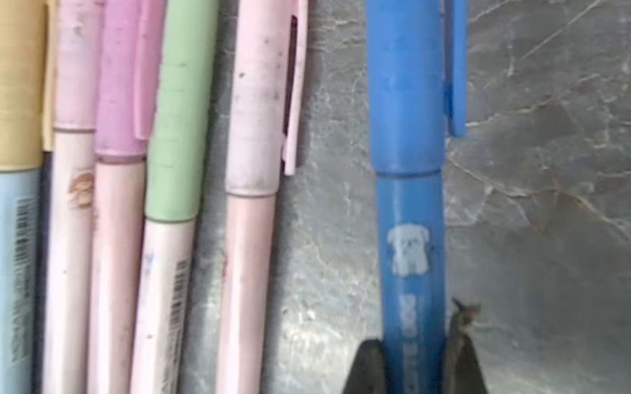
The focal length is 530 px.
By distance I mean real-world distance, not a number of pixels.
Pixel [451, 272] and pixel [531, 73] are 2 inches apart.
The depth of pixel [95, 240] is 6 inches.
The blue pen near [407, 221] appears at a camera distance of 3 inches.
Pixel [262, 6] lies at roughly 5 inches from the camera.
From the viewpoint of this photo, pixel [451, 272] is 5 inches away.
